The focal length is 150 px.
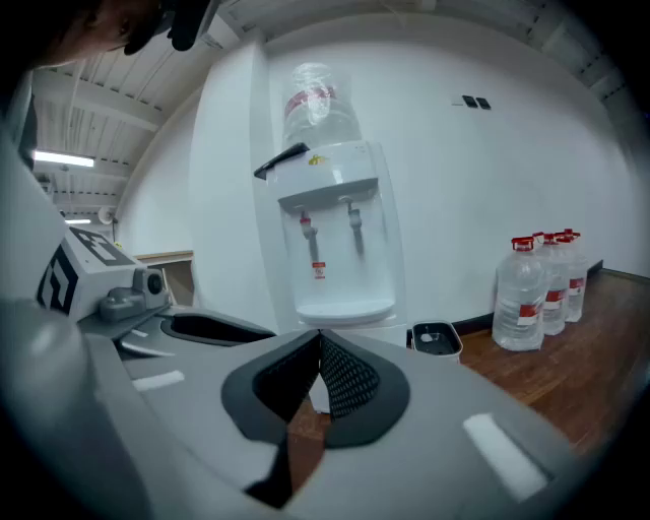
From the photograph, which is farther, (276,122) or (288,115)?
(276,122)

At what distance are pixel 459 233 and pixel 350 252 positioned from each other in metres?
0.643

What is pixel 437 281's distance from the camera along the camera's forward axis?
637 millimetres

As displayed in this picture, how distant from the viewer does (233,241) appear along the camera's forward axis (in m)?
0.645

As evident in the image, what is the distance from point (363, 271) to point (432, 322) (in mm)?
518

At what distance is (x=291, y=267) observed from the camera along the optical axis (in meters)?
0.378

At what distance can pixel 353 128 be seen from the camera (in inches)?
14.92

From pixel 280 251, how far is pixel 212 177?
69.0cm

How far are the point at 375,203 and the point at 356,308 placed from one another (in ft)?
0.791

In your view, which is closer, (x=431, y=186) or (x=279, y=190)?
(x=279, y=190)

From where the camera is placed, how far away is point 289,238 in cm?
37.6

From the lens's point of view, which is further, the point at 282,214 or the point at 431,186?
the point at 431,186

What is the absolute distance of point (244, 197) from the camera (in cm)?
61.2

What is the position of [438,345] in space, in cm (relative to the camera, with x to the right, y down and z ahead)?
(46.3, 36.9, 48.6)

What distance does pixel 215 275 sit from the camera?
2.270ft

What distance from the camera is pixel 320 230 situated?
1.216 ft

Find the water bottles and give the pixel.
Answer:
[538, 289]

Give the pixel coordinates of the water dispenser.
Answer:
[333, 274]

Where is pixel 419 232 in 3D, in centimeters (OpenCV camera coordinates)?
(44.2, -10.9, 63.9)
